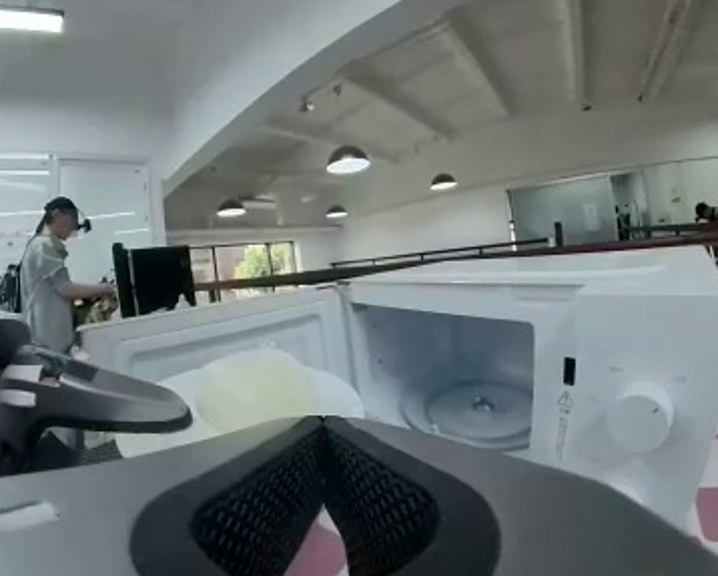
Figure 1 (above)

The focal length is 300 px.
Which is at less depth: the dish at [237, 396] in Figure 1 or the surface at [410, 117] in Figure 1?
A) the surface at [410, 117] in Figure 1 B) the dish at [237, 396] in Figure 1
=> B
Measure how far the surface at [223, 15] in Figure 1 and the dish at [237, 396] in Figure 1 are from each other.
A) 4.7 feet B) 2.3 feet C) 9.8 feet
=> C
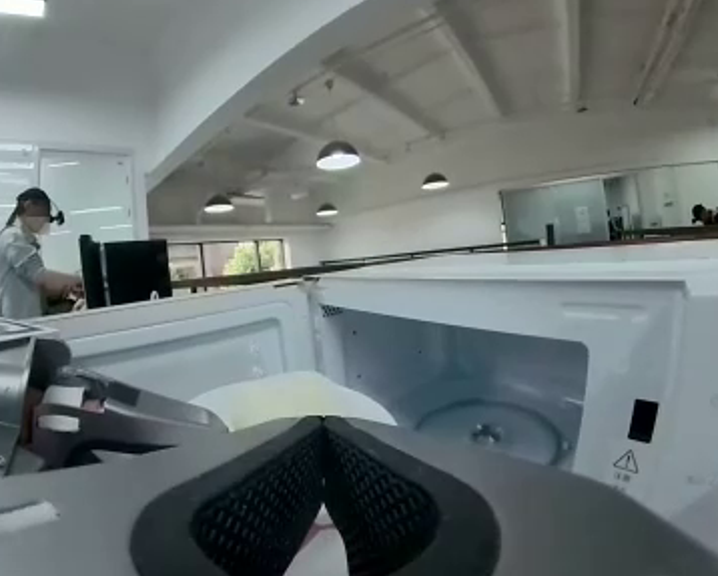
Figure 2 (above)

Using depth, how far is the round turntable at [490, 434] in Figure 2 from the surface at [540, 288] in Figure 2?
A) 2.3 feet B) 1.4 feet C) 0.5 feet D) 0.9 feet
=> D
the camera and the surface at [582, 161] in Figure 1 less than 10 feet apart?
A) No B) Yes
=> A
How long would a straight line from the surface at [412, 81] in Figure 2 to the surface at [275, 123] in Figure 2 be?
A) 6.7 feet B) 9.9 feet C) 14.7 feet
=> A
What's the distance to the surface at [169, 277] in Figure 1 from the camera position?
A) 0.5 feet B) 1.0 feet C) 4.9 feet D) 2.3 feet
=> C
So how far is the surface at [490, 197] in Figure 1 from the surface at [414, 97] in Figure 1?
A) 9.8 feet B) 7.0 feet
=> B
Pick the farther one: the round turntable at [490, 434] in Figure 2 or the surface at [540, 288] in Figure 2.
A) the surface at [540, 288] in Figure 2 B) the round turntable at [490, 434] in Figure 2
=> B
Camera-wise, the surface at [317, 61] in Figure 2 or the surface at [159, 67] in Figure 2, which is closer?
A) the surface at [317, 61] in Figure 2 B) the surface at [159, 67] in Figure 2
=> A
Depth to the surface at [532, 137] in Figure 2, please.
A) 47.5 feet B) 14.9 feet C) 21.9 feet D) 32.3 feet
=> B
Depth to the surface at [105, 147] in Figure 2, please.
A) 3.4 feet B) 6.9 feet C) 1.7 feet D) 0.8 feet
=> B
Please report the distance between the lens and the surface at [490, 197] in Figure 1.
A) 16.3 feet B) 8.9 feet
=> A
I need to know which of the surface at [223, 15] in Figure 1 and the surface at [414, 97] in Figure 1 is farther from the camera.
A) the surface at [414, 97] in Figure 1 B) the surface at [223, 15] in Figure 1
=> A
